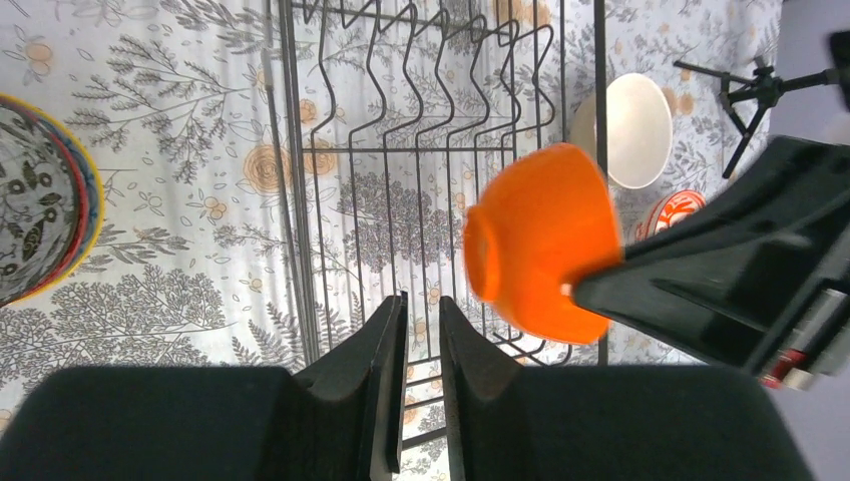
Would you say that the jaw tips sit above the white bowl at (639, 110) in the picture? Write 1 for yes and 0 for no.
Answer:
0.
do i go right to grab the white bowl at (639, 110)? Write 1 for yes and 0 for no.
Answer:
1
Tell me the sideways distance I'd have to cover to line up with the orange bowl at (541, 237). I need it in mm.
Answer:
57 mm right.
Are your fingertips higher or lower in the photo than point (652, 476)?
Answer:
The fingertips are higher in the photo.
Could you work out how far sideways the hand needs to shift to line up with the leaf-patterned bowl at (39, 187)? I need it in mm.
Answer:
Maybe 225 mm left.
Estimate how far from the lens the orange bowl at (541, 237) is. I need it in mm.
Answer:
It's 206 mm away.
